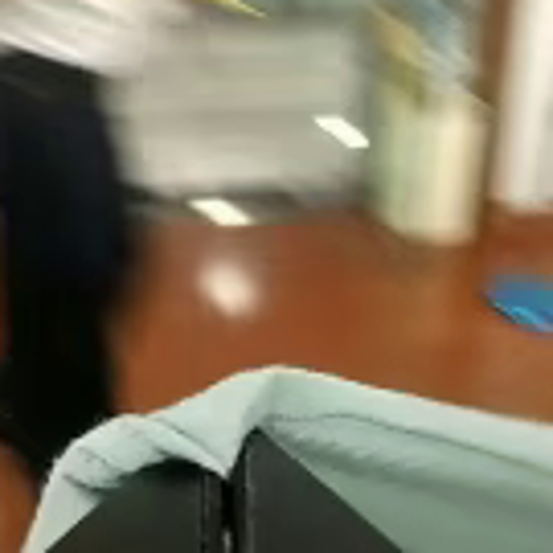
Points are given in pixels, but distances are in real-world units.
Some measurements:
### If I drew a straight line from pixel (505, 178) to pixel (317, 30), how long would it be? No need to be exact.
about 2 ft

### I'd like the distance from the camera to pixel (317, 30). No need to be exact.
about 8 ft

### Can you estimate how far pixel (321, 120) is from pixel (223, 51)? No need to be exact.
about 1 ft

